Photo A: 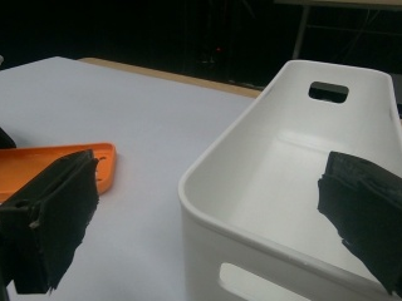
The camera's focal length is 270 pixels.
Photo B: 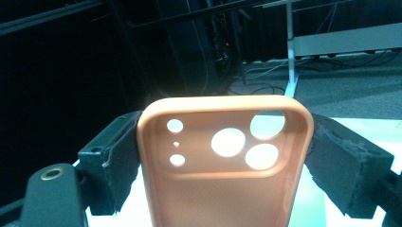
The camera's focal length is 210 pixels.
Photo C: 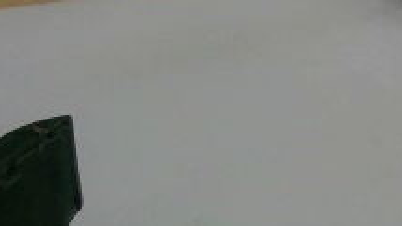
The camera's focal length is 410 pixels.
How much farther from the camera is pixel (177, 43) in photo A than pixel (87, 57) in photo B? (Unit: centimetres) 31
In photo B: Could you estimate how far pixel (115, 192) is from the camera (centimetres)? 7
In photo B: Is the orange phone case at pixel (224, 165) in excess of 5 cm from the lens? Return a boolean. True
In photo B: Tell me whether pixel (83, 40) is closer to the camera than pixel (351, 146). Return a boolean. False
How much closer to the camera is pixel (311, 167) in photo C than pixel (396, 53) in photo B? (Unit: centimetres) 142
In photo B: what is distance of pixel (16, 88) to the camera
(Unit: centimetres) 94
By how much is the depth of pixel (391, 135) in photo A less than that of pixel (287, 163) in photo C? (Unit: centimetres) 4
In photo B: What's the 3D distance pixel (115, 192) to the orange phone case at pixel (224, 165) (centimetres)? 5
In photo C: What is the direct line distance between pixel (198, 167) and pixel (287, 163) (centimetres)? 5
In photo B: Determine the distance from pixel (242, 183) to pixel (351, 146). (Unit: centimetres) 5
